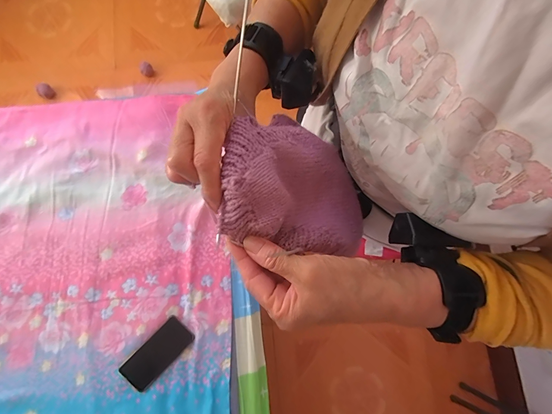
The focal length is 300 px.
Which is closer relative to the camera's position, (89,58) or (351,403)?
(351,403)

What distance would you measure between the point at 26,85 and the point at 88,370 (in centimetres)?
129.3

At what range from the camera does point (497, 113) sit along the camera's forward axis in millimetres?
174

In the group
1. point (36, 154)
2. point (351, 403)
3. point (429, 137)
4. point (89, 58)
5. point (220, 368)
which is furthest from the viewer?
point (89, 58)

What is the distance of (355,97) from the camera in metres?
0.252

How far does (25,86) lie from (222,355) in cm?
144.5

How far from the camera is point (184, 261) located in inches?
29.34

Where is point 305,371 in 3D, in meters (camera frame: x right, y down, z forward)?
(0.109, 0.617, 1.141)

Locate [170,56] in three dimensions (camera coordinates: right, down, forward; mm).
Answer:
(-484, -691, 1398)

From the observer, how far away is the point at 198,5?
4.609 feet

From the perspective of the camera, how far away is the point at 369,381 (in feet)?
3.813

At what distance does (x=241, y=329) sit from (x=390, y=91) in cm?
64.6

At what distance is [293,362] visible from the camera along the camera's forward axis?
1153 mm

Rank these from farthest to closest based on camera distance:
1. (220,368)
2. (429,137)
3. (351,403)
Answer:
(351,403) > (220,368) > (429,137)

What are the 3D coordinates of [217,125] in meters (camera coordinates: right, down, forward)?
(-0.045, -0.062, 0.232)

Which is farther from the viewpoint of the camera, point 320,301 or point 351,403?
point 351,403

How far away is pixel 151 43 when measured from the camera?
4.618ft

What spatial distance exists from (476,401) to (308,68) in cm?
137.7

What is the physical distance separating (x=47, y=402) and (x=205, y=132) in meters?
0.807

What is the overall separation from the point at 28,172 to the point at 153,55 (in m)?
0.876

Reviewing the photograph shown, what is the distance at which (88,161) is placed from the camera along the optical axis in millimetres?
769

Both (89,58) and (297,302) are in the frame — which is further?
(89,58)

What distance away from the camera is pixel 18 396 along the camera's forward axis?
2.233ft
